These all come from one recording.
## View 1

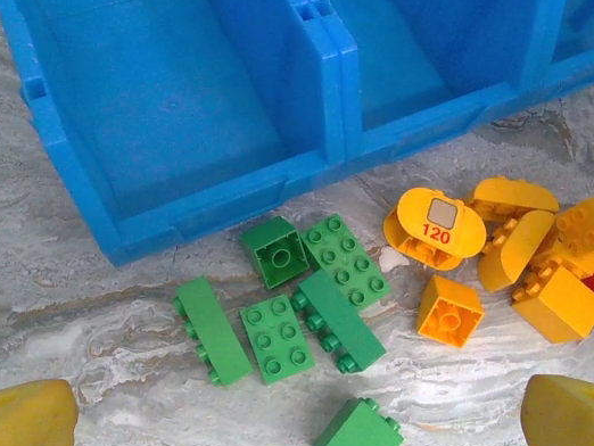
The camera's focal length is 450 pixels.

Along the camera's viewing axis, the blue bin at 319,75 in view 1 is 243 millimetres out.
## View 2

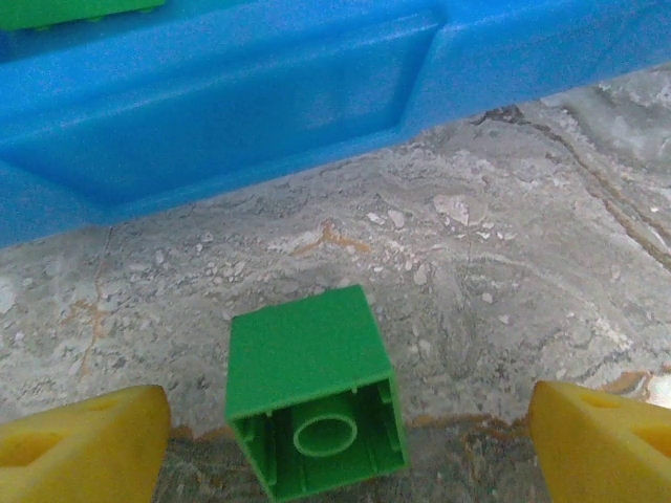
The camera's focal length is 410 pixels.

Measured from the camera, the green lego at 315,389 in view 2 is 74 millimetres away.
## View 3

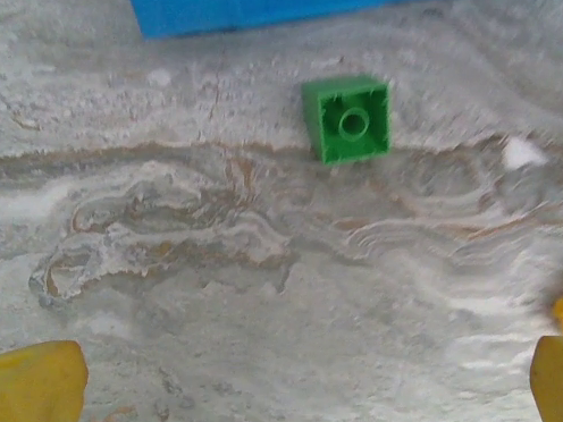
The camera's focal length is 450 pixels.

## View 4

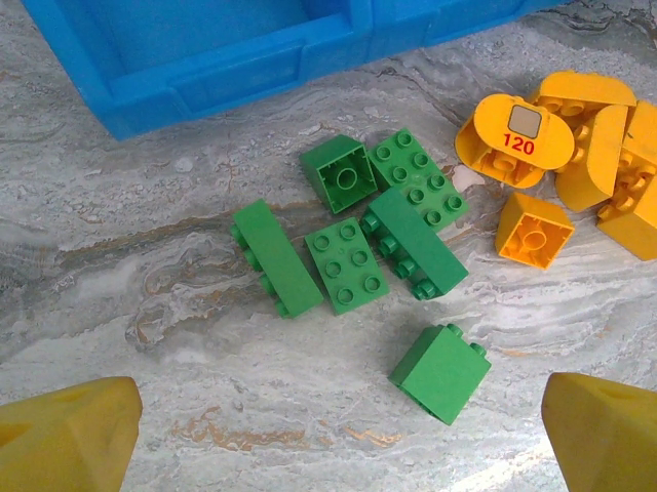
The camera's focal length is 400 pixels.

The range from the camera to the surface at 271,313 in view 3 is 182 millimetres.
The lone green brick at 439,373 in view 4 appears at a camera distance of 204 millimetres.
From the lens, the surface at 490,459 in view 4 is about 225 millimetres away.
